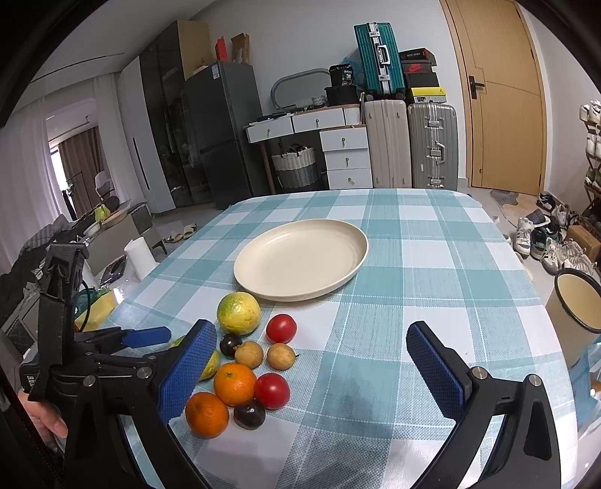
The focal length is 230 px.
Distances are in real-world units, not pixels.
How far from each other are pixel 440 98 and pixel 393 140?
0.52 metres

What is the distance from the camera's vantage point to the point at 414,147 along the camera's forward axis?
1320mm

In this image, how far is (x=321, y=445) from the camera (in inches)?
5.27

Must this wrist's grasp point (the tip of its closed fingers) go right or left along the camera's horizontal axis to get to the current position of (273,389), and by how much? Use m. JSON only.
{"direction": "left", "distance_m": 0.031}

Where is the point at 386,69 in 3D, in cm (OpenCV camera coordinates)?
(50.2, -127.4, 108.4)

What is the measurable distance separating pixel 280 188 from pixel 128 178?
2307 millimetres

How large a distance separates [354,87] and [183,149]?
1.82m

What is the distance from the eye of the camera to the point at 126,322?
0.29m

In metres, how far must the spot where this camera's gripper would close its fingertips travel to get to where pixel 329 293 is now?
0.15

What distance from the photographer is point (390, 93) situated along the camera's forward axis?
119.4 cm

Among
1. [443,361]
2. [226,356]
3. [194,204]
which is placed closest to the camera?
[443,361]

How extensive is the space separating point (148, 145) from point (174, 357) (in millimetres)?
3108

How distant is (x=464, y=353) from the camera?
0.558 ft

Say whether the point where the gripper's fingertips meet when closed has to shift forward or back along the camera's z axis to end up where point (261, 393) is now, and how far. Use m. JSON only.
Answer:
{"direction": "forward", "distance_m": 0.029}

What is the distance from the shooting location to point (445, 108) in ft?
3.45

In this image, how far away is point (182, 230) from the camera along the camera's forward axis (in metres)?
1.85

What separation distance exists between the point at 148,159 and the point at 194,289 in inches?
113.95

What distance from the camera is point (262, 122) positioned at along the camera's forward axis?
1.53 meters

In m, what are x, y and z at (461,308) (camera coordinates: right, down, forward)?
(0.167, 0.053, 0.214)

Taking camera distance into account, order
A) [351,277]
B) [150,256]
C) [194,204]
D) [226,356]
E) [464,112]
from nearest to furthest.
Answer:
[226,356] → [351,277] → [150,256] → [464,112] → [194,204]

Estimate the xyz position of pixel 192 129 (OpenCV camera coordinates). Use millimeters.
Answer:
(-1199, -1319, 1828)

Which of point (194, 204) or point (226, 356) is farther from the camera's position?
point (194, 204)

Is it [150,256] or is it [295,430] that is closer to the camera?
[295,430]

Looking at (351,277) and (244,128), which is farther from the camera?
(244,128)

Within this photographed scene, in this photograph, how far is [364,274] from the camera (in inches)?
11.73

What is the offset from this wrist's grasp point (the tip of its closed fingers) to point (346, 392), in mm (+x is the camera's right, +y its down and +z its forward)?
(29, 75, 41)

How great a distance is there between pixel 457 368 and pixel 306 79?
7.207 ft
